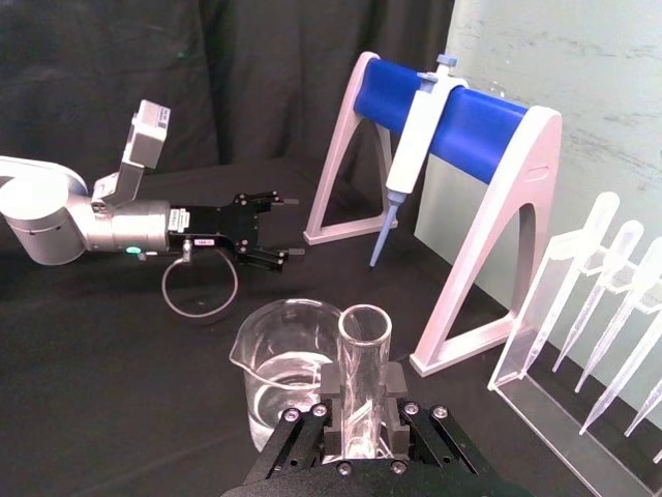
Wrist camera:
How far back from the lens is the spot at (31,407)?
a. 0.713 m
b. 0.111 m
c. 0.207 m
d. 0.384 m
d
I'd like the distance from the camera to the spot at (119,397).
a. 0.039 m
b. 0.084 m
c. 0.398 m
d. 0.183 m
c
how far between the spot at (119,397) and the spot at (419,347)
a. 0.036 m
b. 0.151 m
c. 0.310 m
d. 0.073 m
c
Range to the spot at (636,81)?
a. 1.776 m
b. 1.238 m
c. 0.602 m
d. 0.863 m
c
